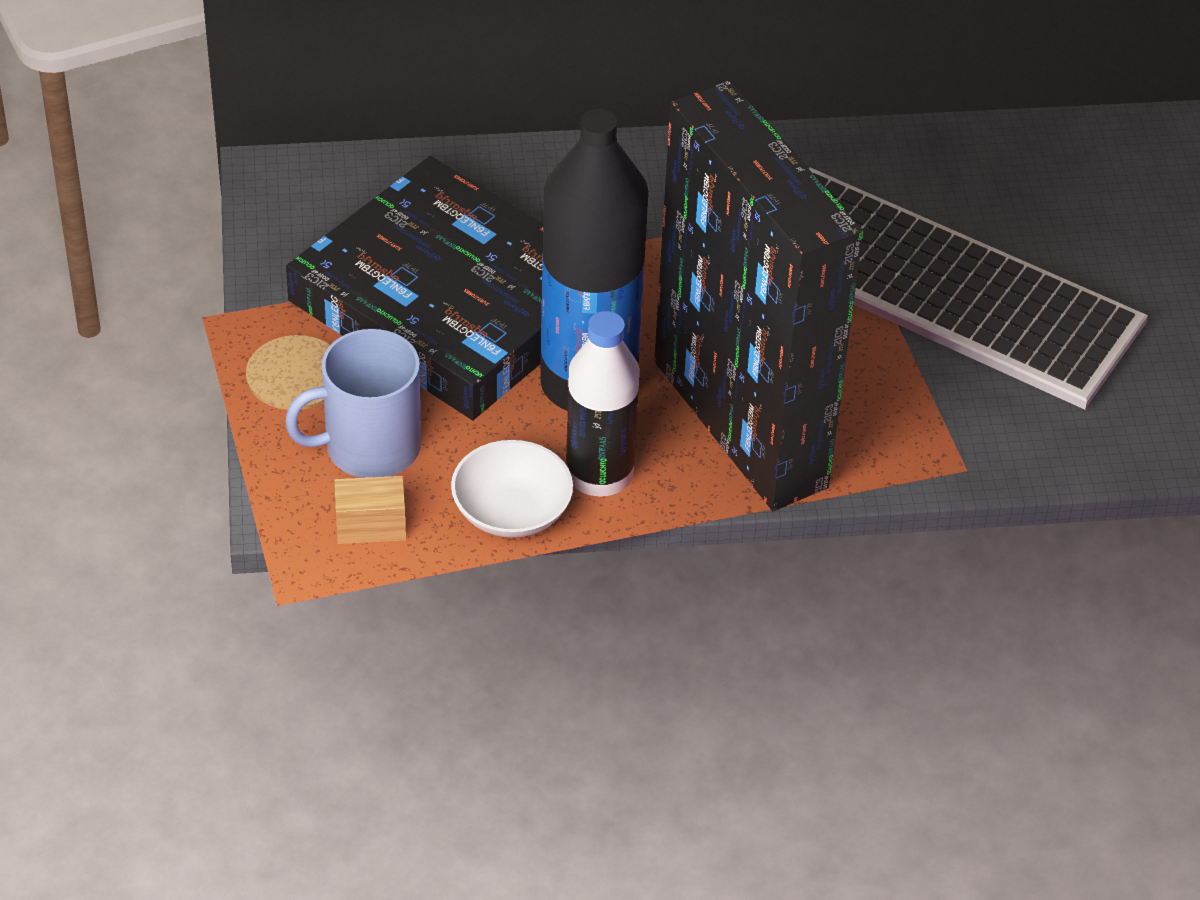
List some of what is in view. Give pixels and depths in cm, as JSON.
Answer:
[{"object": "keyboard", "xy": [985, 300], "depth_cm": 268.5}, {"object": "mug", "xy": [366, 404], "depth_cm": 246.9}]

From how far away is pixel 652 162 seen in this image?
111.04 inches

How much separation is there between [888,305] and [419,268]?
432 mm

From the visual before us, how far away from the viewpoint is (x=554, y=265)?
248.0cm

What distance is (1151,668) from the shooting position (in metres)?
3.33

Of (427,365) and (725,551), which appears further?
(725,551)

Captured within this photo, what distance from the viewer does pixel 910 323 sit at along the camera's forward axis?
267.1cm

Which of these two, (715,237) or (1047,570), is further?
(1047,570)

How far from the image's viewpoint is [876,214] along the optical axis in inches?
108.58

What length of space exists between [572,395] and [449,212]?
31.4 centimetres

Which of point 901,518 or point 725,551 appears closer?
point 901,518

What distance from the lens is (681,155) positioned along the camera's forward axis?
2.43 metres

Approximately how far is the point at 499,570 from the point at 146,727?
0.45 metres

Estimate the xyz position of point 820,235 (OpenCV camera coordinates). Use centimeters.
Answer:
(17.5, -17.0, 230.8)

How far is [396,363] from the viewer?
2.54 metres

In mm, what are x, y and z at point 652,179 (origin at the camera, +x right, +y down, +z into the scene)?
(51, -260, 2804)

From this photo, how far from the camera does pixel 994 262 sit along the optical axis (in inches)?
107.01

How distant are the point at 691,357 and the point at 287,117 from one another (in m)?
0.65
